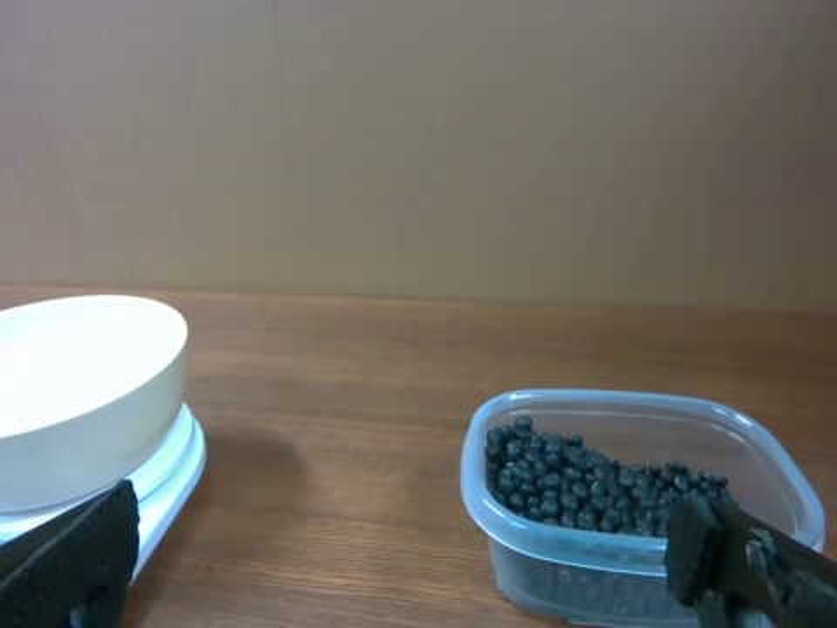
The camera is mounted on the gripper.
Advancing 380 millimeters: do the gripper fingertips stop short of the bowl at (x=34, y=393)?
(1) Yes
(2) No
2
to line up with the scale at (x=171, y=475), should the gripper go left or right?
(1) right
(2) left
2
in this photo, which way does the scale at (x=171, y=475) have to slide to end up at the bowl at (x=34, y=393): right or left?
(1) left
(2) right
1
